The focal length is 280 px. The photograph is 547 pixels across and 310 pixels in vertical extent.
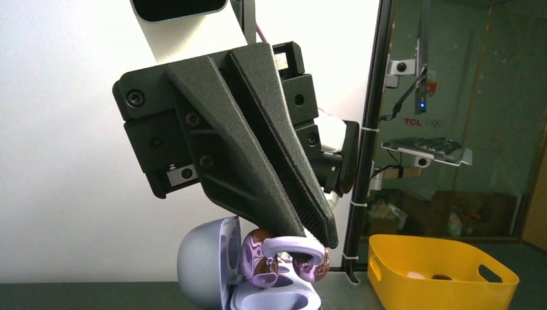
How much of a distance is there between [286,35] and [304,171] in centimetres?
63.7

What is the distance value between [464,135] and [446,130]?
0.203 m

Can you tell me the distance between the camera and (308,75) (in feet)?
0.523

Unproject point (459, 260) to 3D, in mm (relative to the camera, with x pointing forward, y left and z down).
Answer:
(766, -506, 284)

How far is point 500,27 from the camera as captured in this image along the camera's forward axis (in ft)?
8.399

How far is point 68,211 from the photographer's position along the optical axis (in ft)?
2.181

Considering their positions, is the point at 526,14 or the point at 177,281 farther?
the point at 526,14

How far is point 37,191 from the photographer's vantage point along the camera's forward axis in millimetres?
647

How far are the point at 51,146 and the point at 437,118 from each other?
290.3 cm

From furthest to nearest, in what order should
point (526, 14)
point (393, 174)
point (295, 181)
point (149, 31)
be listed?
point (526, 14) > point (393, 174) > point (149, 31) > point (295, 181)

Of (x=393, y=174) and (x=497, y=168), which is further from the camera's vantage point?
(x=497, y=168)

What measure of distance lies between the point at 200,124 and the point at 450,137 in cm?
313.1

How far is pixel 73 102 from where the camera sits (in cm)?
62.4

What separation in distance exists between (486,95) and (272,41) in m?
2.868

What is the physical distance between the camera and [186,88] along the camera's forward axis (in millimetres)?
109

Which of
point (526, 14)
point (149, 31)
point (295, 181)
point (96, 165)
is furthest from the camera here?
point (526, 14)

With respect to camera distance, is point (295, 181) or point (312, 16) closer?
point (295, 181)

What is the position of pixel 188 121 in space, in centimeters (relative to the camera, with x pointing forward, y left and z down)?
(12.1, 3.8, -1.5)

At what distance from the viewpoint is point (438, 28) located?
2495 mm

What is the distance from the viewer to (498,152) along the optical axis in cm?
281.0

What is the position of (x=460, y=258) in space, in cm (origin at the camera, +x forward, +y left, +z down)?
(76.5, -50.7, 27.7)

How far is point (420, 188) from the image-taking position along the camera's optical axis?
9.384 ft

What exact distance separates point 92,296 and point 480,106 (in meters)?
3.256
